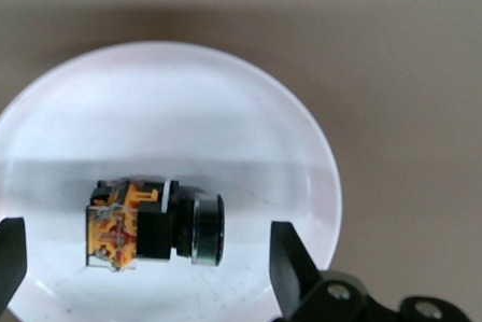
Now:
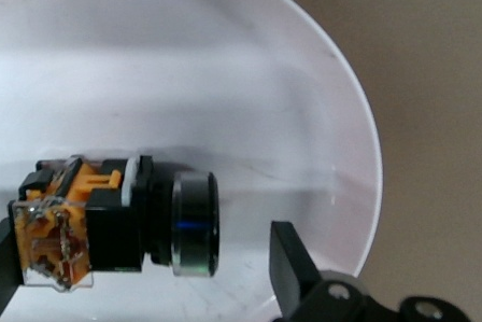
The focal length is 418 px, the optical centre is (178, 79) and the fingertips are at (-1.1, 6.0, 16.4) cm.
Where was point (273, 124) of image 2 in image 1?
[266, 162]
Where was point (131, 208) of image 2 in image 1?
[167, 215]
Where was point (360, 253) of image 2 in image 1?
[327, 256]
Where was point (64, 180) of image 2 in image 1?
[119, 194]
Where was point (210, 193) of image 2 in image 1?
[218, 208]
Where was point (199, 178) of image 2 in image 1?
[211, 198]
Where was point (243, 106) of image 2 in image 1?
[245, 149]
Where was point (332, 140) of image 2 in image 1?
[308, 176]
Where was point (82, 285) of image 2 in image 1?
[128, 267]
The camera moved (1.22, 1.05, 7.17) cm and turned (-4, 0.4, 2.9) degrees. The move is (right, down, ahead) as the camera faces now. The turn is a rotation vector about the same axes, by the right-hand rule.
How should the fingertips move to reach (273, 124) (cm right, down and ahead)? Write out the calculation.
Match in image 1: (266, 162)
Lens distortion: small
Without the rotation = (266, 162) rotated by (4, -0.4, -2.9) degrees = (265, 128)
Parallax in x = 265 − 273 = -8 px, too small to triangulate
Depth by eye ≈ 15.4 cm
Right of the camera = (x − centre x) × depth ÷ focal length = (273 − 178) × 15.4 ÷ 418 = 3.5 cm
Down from the camera = (y − centre y) × depth ÷ focal length = (124 − 79) × 15.4 ÷ 418 = 1.7 cm
From the fingertips = (right, down, depth) − fingertips = (3.5, 1.7, 15.4) − (-1.1, 6.0, 16.4) = (4.6, -4.3, -1.0) cm
Would the fingertips close on that exact spot? no
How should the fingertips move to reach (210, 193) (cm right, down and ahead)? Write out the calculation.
Match in image 1: (218, 208)
Lens distortion: small, but the shift is too small to rely on once the turn is undone
Depth by eye ≈ 14.4 cm
Right of the camera = (x − centre x) × depth ÷ focal length = (210 − 178) × 14.4 ÷ 418 = 1.1 cm
Down from the camera = (y − centre y) × depth ÷ focal length = (193 − 79) × 14.4 ÷ 418 = 3.9 cm
From the fingertips = (right, down, depth) − fingertips = (1.1, 3.9, 14.4) − (-1.1, 6.0, 16.4) = (2.2, -2.1, -2.0) cm
Would the fingertips close on that exact spot? no
